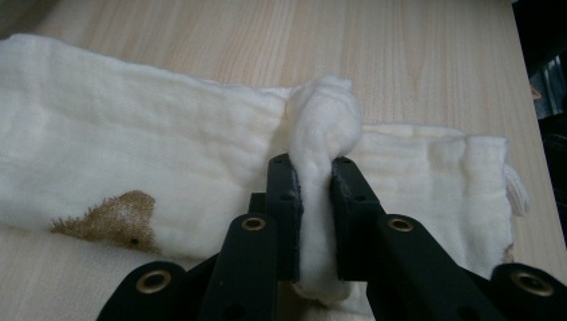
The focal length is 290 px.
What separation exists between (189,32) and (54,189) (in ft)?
0.30

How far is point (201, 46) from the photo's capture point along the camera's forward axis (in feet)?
0.46

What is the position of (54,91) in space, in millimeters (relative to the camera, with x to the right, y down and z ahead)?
(-76, -23, 96)

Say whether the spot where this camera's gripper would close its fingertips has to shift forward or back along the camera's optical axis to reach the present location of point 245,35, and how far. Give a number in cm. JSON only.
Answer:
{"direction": "forward", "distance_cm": 3.2}

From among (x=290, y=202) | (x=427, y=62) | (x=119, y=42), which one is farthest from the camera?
(x=427, y=62)

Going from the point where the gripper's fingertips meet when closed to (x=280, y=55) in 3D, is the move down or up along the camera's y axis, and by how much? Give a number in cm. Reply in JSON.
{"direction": "up", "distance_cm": 5.9}

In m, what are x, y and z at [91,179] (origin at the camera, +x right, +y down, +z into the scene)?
(-0.059, 0.006, 0.089)

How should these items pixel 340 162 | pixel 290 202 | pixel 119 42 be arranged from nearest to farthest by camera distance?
pixel 290 202
pixel 340 162
pixel 119 42

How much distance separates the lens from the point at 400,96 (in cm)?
14.4

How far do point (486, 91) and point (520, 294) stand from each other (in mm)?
137

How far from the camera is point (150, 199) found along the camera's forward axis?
0.09 metres

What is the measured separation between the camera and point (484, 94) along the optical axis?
0.502ft

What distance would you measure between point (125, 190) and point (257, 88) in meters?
0.06

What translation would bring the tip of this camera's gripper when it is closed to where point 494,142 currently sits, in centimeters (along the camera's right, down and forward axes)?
(7.5, -1.5, 0.3)

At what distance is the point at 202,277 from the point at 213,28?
124mm

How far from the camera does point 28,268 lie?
0.10m

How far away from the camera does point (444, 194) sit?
0.341ft

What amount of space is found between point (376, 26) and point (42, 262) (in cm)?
18.3

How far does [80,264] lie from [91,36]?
0.330 ft

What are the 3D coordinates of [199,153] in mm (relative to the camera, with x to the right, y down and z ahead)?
(-28, -3, 97)

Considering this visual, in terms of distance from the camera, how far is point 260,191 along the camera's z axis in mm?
95

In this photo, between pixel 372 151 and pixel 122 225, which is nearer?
pixel 122 225

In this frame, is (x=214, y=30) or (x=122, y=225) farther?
(x=214, y=30)

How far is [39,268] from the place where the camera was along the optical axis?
0.314 ft

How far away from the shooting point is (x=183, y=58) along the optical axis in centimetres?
13.5

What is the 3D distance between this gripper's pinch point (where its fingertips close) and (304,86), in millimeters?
41

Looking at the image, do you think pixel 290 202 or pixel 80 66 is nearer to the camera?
pixel 290 202
